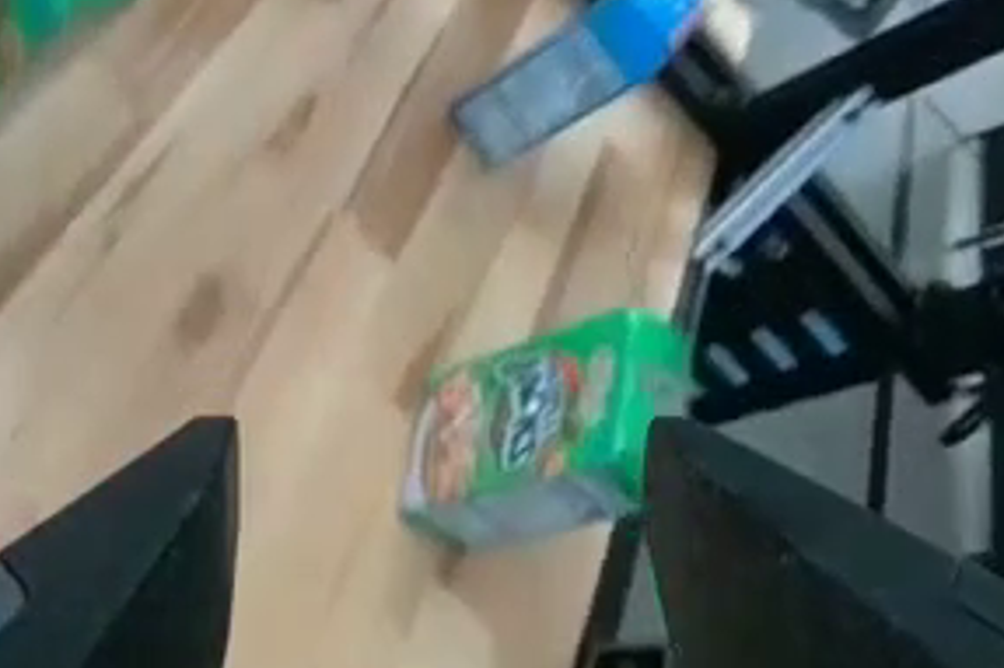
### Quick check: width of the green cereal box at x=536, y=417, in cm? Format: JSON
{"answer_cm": 8.3}

